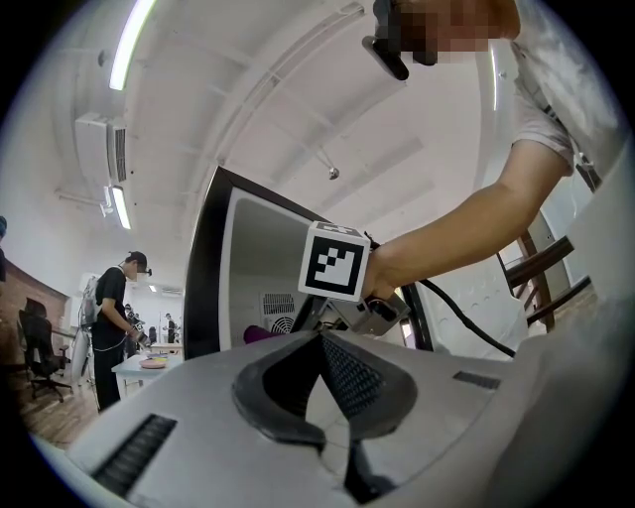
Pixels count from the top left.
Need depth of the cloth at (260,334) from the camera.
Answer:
20.0cm
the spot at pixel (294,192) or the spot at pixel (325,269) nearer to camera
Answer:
The spot at pixel (325,269)
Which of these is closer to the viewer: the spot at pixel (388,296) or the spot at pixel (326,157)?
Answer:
The spot at pixel (388,296)
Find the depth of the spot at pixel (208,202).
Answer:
11.0cm
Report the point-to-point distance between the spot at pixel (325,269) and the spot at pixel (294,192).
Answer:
326.6cm
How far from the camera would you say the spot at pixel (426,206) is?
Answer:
365.6cm
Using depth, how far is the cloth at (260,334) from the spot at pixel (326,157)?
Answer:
296.7cm
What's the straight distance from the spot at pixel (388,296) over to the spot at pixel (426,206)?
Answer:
479.0cm
